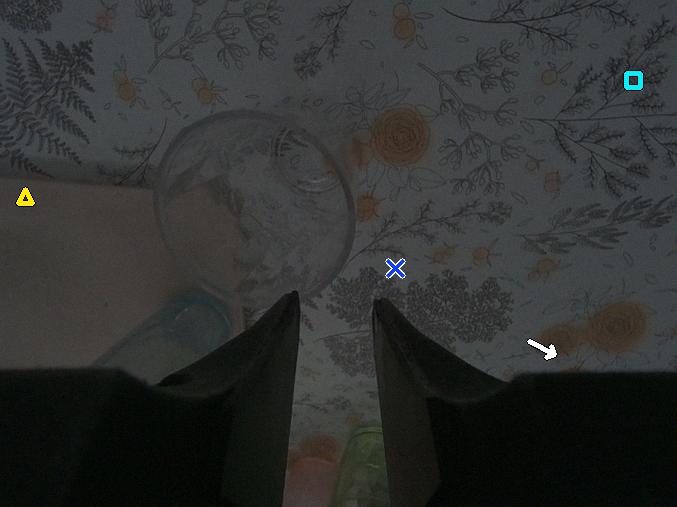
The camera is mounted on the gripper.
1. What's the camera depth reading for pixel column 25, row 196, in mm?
I'd say 331 mm.
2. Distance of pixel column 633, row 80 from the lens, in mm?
Looks like 251 mm.
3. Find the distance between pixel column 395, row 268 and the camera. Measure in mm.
I'd say 319 mm.
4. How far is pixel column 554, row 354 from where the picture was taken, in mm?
Pixel column 554, row 354 sits about 333 mm away.
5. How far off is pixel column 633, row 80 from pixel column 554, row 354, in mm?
Best guess: 204 mm.
